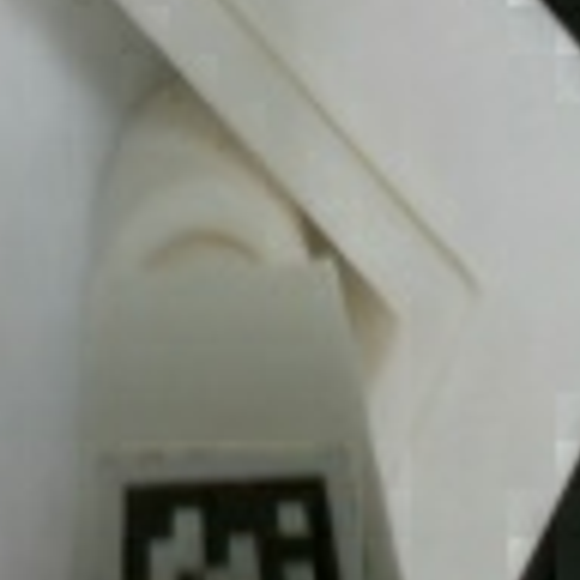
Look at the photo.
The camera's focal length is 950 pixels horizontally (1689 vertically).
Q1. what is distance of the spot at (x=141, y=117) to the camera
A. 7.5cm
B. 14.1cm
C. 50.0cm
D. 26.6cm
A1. B

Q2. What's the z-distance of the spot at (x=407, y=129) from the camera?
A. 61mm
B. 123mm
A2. B

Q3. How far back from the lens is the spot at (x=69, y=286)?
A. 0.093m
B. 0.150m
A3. B

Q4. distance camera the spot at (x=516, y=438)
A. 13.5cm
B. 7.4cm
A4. A

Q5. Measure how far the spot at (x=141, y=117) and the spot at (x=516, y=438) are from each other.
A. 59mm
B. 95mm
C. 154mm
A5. A

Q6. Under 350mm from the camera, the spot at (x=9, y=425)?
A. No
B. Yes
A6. B

